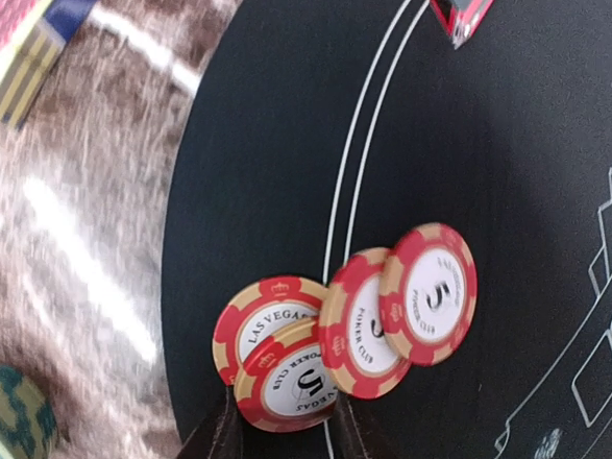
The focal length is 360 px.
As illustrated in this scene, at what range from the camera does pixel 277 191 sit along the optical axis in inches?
3.77

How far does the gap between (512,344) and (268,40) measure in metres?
0.13

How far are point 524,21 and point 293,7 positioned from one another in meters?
0.10

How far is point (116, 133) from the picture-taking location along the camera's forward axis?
89mm

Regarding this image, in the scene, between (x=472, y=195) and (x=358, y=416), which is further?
(x=472, y=195)

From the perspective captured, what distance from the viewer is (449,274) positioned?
9.3 cm

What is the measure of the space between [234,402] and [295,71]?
94mm

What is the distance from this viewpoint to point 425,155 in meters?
0.10

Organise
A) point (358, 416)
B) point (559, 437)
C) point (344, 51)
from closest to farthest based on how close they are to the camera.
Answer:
point (358, 416)
point (344, 51)
point (559, 437)

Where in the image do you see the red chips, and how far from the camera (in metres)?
[364, 324], 0.086 metres

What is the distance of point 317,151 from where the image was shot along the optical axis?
0.10m

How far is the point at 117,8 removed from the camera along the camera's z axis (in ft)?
0.29

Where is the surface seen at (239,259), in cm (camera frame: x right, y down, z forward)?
(-1.8, 0.8, 9.4)

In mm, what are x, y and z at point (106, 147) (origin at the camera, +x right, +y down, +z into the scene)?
(-56, -23, 89)

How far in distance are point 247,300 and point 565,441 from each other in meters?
0.17

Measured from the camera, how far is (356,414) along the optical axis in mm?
79

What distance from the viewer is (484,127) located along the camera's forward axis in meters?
0.11
